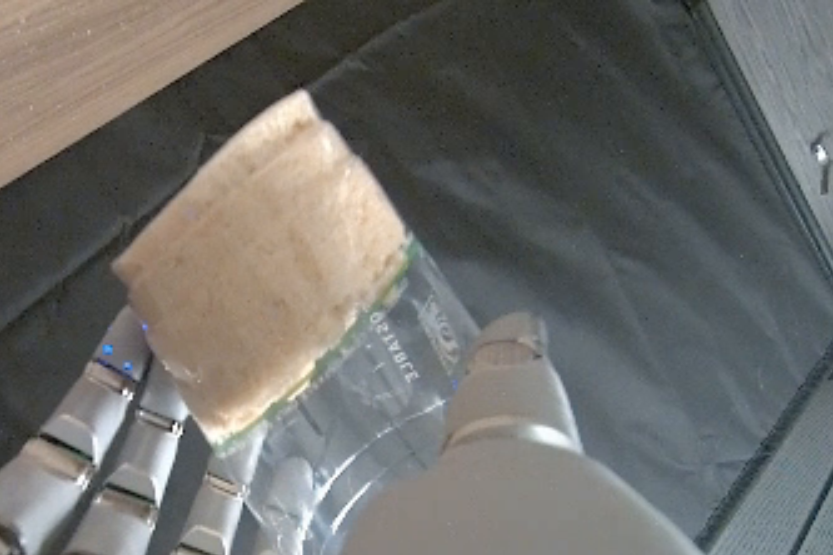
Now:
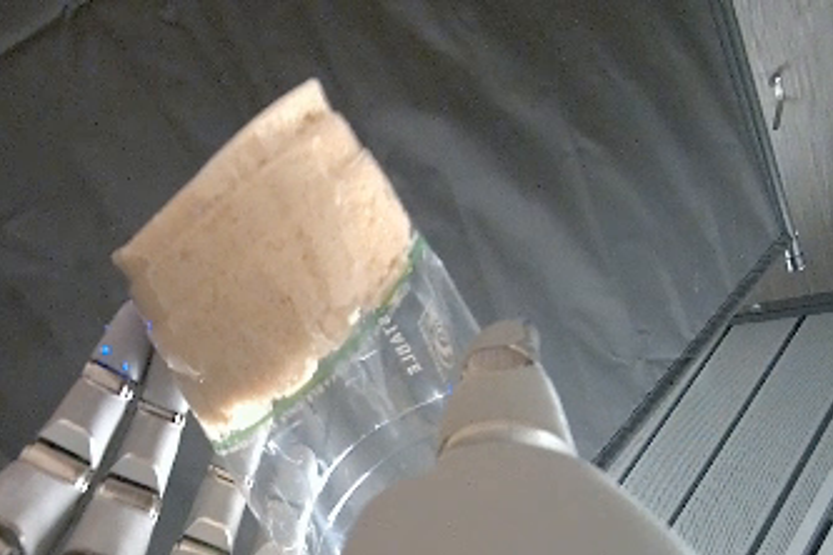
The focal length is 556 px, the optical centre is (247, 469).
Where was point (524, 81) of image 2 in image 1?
[555, 215]
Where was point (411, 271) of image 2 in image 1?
moved
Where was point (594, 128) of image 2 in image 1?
[631, 246]
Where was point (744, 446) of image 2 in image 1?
out of view
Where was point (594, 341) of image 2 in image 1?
[656, 451]
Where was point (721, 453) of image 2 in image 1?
[814, 527]
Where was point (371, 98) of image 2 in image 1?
hidden
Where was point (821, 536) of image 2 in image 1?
out of view
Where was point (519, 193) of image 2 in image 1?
[561, 319]
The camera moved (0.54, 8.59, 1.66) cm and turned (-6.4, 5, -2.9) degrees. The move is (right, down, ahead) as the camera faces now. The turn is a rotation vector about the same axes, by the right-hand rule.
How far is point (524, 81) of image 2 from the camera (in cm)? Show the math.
Same point in image 1: (555, 215)
Lens distortion: small, but non-square pixels can throw off triangulation
Estimated depth ≈ 70.5 cm
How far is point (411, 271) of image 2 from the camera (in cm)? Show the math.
Same point in image 1: it moved, so can't triangulate
Estimated depth ≈ 11.1 cm
